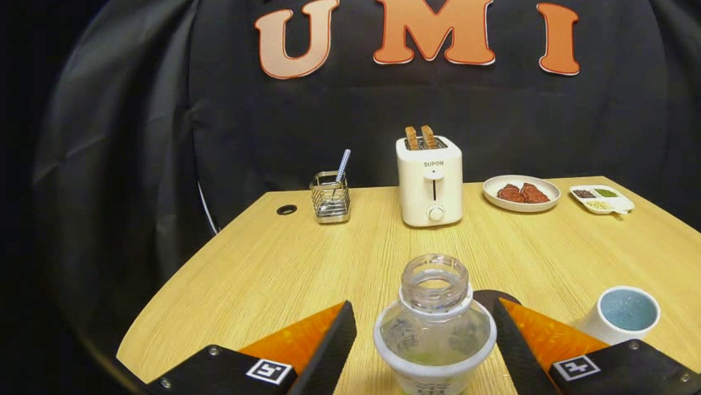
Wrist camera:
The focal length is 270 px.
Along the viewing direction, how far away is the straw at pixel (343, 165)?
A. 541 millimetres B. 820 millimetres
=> A. 541 millimetres
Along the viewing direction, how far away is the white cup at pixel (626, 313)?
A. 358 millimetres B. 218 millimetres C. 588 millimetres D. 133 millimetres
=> D. 133 millimetres
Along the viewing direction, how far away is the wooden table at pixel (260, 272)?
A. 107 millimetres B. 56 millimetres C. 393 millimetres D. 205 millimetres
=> C. 393 millimetres
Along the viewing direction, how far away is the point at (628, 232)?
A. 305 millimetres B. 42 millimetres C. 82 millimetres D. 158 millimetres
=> A. 305 millimetres
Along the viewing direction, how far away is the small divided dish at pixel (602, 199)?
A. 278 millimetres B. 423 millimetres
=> B. 423 millimetres
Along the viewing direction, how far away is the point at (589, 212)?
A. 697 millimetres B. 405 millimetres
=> B. 405 millimetres
